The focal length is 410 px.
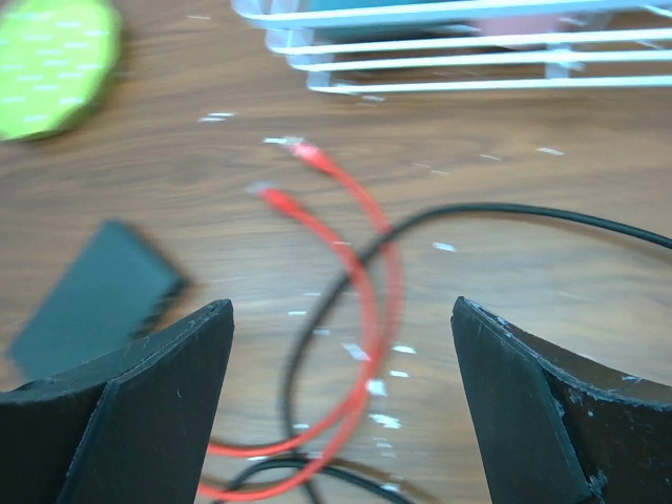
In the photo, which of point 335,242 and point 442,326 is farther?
point 335,242

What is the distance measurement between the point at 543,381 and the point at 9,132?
57.7cm

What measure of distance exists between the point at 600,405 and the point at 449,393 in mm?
244

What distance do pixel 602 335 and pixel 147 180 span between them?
412 millimetres

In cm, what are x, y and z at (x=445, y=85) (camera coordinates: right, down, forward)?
(8.5, -14.5, 34.4)

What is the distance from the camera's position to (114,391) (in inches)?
2.85

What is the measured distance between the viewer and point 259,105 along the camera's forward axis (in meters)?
0.391

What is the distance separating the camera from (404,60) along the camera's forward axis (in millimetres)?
340

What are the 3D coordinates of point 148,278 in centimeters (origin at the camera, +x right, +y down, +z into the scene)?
(-16.7, 1.7, 35.0)

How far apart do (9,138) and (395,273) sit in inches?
18.06

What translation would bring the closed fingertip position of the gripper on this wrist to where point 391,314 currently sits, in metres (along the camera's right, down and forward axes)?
(0.037, 0.025, 0.167)

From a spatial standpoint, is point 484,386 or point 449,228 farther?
point 449,228

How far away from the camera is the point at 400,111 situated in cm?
35.3

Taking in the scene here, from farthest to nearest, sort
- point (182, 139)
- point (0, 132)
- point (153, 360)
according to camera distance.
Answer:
point (0, 132), point (182, 139), point (153, 360)

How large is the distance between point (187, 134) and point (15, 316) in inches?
9.91

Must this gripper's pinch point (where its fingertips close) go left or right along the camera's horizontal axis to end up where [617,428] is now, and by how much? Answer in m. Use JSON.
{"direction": "right", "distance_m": 0.041}

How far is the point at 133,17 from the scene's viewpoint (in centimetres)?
46.3

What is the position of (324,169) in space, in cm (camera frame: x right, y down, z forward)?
(-1.7, -7.6, 35.2)

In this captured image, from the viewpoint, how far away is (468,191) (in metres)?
0.322

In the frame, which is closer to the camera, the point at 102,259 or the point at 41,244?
the point at 102,259

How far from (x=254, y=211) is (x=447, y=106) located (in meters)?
0.188

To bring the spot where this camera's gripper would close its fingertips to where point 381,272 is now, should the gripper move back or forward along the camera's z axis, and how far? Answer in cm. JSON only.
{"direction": "forward", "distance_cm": 17.6}

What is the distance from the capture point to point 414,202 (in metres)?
0.332

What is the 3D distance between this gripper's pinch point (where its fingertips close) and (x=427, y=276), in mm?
179

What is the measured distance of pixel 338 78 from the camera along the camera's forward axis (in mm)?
374

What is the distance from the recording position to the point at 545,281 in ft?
0.965

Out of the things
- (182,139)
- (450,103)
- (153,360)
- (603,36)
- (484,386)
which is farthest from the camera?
(182,139)
